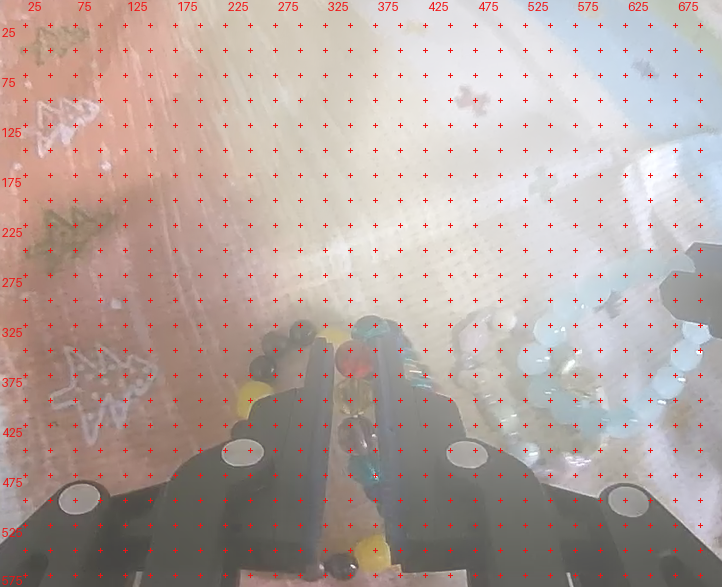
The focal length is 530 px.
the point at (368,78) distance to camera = 24 cm
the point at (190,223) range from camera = 19 cm
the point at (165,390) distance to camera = 17 cm
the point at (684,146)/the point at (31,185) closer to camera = the point at (31,185)
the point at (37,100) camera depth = 21 cm
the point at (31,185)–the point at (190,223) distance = 8 cm
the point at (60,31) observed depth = 24 cm
